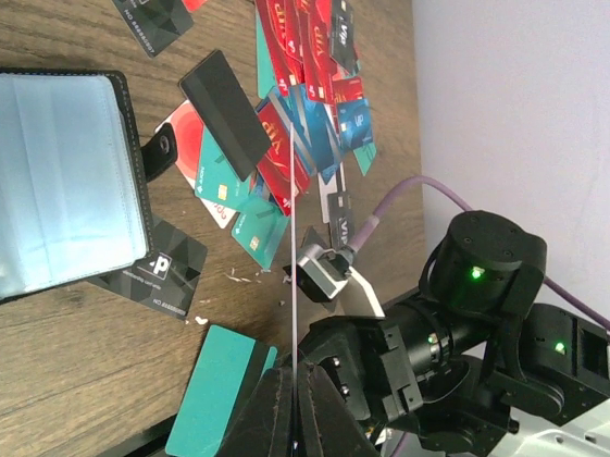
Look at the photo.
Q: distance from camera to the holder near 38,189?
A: 192 mm
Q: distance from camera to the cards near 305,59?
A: 411 mm
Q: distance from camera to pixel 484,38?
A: 691 mm
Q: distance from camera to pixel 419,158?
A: 692 mm
